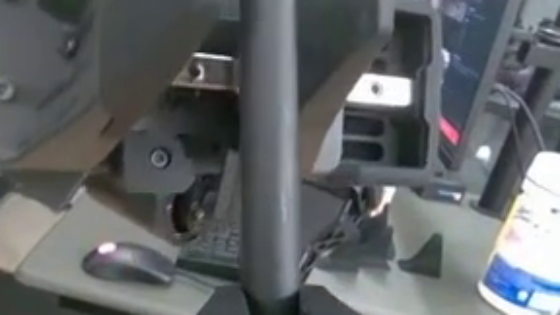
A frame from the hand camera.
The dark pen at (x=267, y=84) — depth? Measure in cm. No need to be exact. 10 cm
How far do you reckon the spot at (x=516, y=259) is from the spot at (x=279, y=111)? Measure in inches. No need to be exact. 33 in
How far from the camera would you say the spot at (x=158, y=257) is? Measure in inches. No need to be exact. 35 in
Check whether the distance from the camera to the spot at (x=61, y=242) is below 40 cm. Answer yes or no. No
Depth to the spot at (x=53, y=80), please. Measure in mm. 143 mm
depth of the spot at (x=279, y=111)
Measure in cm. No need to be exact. 10 cm
